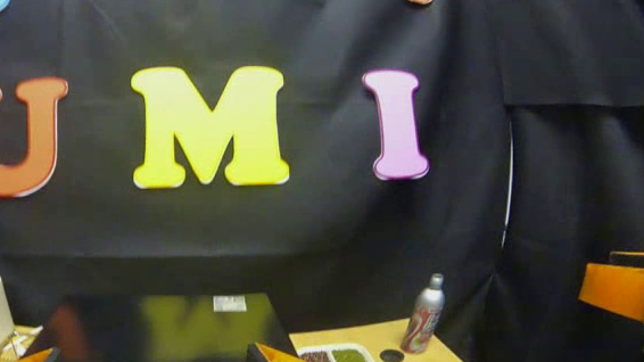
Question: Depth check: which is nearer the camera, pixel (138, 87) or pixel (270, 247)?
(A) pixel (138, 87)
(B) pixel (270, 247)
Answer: A

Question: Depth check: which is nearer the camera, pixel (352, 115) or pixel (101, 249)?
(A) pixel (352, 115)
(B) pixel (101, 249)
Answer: B

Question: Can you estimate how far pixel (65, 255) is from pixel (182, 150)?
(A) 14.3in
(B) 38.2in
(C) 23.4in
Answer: A

